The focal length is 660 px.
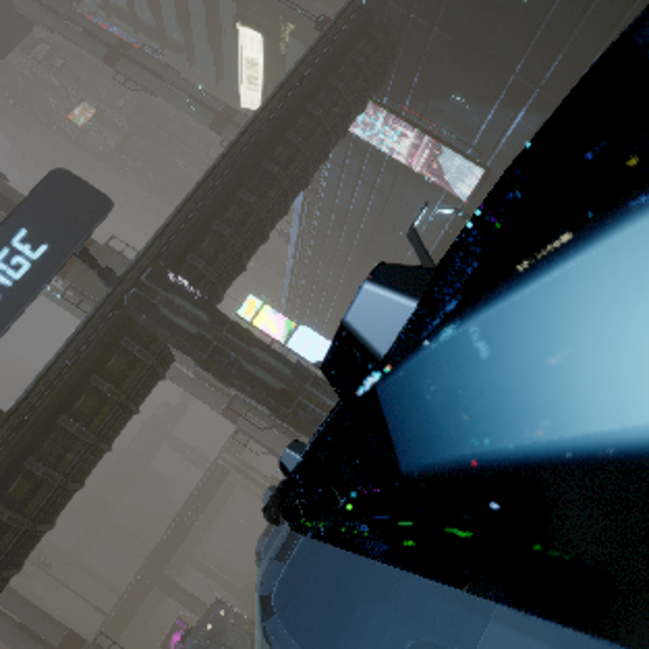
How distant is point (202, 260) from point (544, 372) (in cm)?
2013

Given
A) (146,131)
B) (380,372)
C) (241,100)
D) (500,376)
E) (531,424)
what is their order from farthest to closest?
(146,131), (241,100), (380,372), (500,376), (531,424)

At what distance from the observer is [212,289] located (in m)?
20.7

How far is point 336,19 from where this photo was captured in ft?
73.2

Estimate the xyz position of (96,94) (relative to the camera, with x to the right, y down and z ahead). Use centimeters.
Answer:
(-2638, -2686, 7565)

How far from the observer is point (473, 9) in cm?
2094

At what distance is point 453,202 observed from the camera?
30798 millimetres

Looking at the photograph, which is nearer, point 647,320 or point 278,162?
point 647,320

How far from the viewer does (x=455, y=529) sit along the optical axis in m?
0.72

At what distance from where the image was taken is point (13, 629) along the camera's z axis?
3551 cm

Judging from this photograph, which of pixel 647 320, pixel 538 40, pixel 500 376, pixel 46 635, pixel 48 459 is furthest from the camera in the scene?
pixel 46 635

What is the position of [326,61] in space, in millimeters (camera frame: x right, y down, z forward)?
(91, -9137, 22323)

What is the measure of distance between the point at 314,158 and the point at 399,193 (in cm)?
1137

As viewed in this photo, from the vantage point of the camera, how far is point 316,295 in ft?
174

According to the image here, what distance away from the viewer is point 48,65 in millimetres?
75865

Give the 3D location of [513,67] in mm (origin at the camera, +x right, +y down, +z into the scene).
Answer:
(6577, -8980, 22392)

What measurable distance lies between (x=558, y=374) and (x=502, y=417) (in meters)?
0.09

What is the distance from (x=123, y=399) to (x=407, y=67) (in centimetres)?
1590

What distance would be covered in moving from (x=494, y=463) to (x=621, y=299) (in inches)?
7.7

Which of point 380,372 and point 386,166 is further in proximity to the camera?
point 386,166

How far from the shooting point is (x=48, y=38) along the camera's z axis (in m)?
76.2

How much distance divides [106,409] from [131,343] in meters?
1.96

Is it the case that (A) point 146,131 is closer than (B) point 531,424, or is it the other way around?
(B) point 531,424
